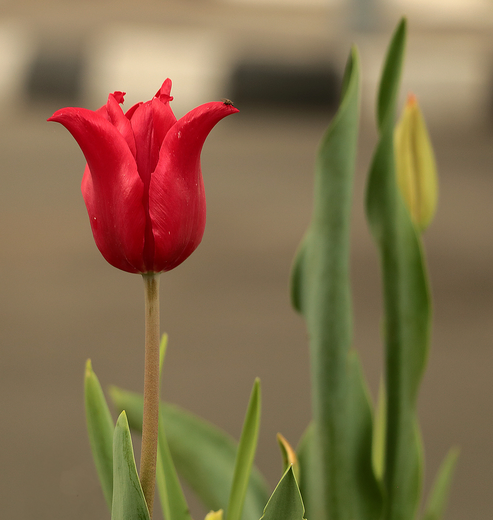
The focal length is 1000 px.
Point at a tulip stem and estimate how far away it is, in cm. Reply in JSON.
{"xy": [149, 389], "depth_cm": 33.9}
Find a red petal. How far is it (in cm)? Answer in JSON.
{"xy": [181, 187], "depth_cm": 33.6}
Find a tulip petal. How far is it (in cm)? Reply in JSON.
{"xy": [148, 155], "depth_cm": 34.3}
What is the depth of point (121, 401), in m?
0.513
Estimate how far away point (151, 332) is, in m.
0.339
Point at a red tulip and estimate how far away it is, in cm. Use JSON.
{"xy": [143, 178], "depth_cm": 34.3}
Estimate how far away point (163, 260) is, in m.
0.341
